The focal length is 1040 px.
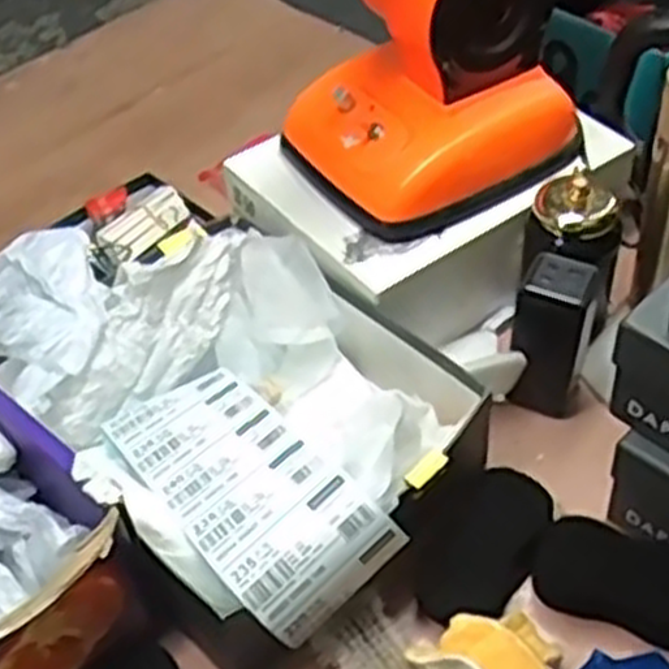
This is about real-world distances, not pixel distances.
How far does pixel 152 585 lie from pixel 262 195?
1.125ft

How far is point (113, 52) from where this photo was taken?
1.28 meters

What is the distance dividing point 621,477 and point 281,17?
79.9cm

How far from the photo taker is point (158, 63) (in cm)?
126.5

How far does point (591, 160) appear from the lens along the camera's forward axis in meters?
0.90

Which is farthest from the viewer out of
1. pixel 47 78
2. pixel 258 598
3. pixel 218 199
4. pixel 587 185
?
pixel 47 78

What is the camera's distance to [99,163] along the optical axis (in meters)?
1.13

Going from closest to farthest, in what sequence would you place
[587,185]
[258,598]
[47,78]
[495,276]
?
1. [258,598]
2. [587,185]
3. [495,276]
4. [47,78]

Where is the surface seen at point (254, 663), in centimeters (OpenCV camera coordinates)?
(-5.4, 22.1, 70.1)

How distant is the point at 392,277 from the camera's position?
0.81m

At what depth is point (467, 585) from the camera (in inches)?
28.99

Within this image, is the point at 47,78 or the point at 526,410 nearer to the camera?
the point at 526,410

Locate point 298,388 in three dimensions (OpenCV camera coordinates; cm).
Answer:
(-2.8, 4.3, 82.0)

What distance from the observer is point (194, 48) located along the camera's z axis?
4.223 ft

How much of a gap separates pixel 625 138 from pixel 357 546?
1.528ft

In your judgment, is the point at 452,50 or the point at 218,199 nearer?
the point at 452,50

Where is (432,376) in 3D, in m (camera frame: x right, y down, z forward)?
(0.074, 0.032, 0.778)

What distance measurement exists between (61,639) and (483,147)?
480 mm

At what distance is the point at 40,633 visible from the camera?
2.053 feet

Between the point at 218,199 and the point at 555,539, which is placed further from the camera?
the point at 218,199

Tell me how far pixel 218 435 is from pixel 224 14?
747mm

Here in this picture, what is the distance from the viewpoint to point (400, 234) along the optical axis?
0.83 metres

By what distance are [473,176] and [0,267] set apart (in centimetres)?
38.4
